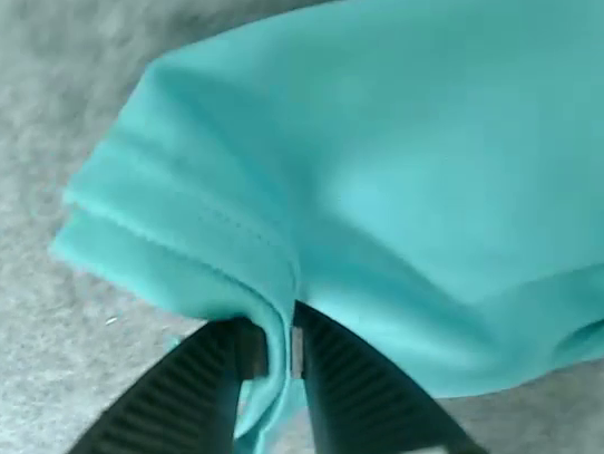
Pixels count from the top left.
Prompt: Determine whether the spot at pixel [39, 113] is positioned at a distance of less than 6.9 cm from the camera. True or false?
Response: false

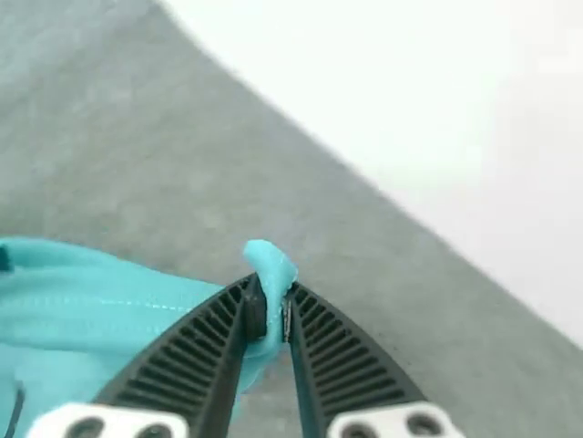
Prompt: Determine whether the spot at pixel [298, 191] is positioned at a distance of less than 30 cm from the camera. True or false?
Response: false

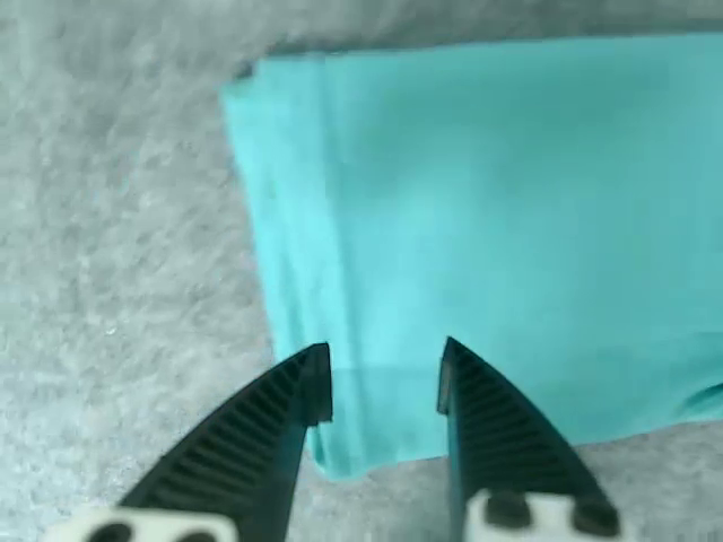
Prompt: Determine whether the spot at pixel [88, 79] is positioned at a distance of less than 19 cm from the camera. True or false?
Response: true

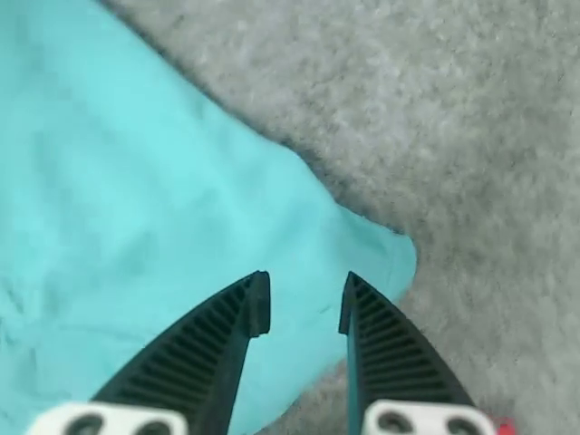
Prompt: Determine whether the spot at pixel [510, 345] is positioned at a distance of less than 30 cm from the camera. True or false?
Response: true

